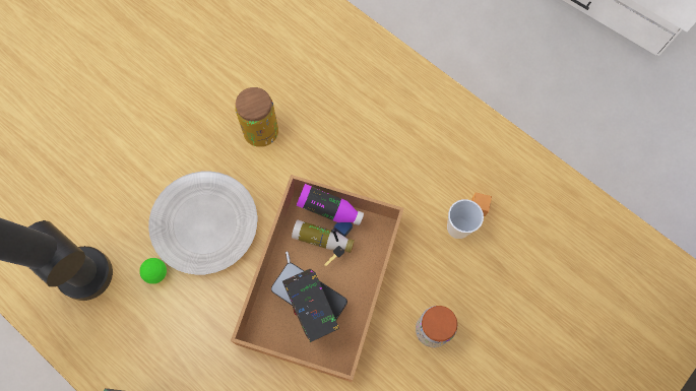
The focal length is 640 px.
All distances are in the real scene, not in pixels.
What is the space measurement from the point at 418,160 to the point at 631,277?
542mm

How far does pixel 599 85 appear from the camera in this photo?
7.713ft

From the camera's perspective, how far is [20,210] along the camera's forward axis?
145.2 centimetres

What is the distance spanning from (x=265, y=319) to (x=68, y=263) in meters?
0.415

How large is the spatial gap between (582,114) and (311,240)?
135.8 cm

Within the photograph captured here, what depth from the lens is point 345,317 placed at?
4.521 ft

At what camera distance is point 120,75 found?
61.83 inches

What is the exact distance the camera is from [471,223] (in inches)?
56.30

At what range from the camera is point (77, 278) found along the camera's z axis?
1.309 meters

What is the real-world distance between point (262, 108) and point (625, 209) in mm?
857

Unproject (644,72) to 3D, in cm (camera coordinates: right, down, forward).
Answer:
(109.4, -45.3, 237.2)

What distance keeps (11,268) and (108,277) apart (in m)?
0.228

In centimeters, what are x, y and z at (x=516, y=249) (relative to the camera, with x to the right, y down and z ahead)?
(38.0, 12.2, 143.7)

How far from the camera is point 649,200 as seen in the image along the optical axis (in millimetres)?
2205

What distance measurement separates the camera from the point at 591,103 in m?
2.327

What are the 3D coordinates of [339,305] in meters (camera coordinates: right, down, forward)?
(-0.017, 0.234, 1.352)

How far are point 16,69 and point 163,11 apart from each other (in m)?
0.383

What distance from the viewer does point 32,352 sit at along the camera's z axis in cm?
200.6
